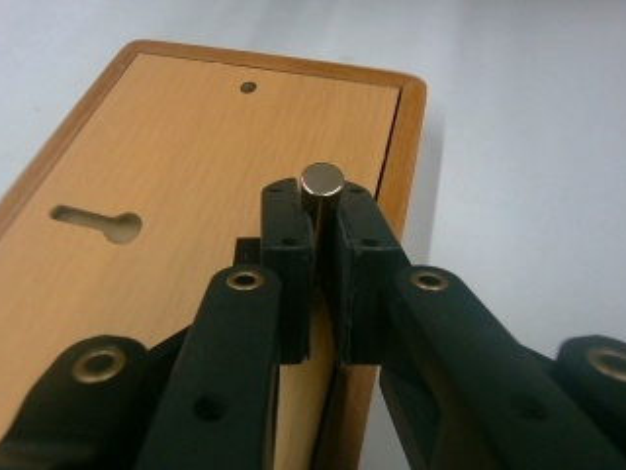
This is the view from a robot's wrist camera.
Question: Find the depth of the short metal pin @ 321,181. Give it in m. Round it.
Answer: Roughly 0.09 m.

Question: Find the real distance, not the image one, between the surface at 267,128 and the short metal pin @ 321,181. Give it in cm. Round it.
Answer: Roughly 6 cm.

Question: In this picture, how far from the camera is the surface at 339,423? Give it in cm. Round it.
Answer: Roughly 9 cm.

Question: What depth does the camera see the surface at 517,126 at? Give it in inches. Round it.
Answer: Roughly 7 in.

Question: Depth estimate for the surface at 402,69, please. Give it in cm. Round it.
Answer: Roughly 19 cm.

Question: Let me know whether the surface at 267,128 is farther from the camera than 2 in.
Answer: Yes.

